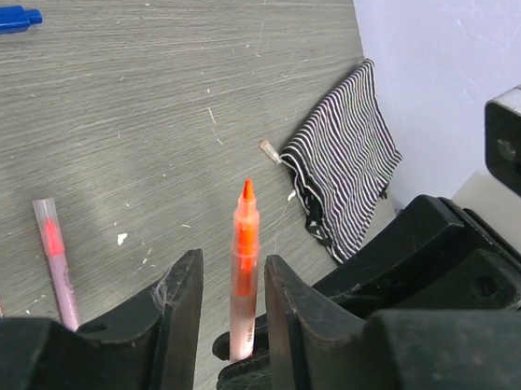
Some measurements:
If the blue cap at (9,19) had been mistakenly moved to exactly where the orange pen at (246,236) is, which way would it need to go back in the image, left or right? Left.
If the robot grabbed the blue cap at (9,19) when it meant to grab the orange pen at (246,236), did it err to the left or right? Left.
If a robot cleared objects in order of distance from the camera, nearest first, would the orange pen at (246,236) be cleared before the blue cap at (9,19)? Yes.
